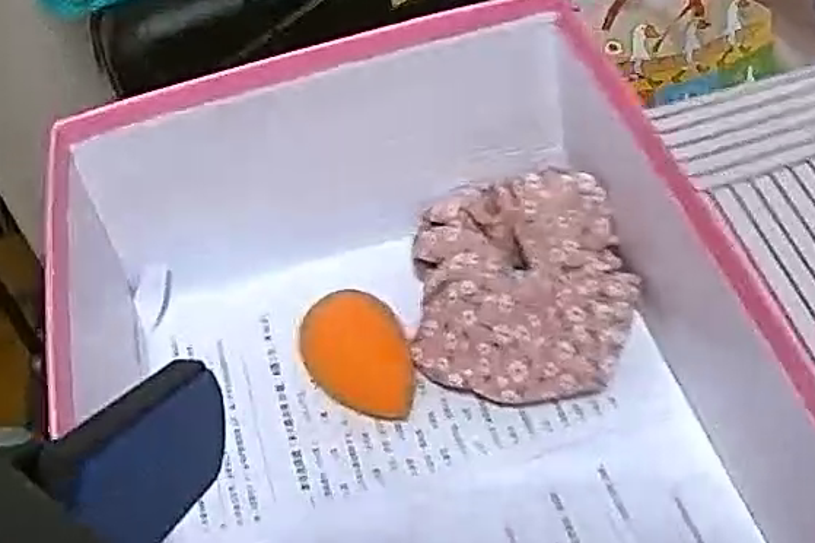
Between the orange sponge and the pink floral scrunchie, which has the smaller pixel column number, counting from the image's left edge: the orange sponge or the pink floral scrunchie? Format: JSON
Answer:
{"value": "the orange sponge"}
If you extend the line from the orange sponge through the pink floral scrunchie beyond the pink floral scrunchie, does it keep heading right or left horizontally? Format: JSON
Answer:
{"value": "right"}
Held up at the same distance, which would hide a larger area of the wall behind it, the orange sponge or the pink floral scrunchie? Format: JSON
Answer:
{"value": "the pink floral scrunchie"}
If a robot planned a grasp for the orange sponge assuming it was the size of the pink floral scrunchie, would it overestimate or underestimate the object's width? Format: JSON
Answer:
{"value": "overestimate"}
